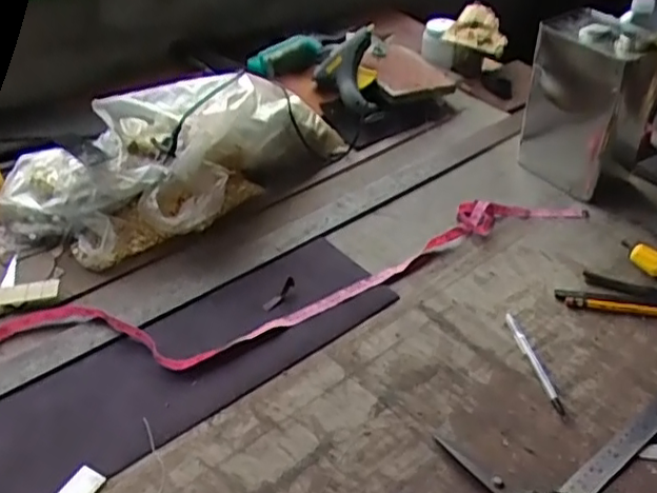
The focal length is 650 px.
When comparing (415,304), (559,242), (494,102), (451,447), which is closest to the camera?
(451,447)

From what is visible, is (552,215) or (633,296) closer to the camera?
(633,296)

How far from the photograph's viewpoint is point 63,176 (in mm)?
909

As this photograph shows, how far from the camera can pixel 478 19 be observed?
133.1 centimetres

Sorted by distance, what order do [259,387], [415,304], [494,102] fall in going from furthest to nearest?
[494,102] > [415,304] > [259,387]

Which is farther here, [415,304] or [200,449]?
[415,304]

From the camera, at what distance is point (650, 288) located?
32.92 inches

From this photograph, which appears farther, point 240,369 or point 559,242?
point 559,242

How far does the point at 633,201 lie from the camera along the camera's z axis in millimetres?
971

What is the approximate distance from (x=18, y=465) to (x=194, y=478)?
182 millimetres

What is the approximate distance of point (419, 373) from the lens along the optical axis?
2.423 ft

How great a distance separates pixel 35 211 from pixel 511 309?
665mm

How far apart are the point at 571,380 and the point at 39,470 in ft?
1.88

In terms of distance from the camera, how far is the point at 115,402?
724mm

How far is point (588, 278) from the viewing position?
854 millimetres

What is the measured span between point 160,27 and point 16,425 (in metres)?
1.07

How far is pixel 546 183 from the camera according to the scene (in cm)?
102.9

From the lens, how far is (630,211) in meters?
0.97

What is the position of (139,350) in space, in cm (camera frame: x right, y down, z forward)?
(-22.1, 12.2, 78.3)

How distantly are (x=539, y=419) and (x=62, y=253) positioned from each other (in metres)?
0.67

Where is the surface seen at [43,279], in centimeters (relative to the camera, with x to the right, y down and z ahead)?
(-36.4, 4.3, 86.5)

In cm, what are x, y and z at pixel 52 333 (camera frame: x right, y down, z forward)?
(-33.4, 10.5, 81.5)

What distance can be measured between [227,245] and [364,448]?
37.6 centimetres
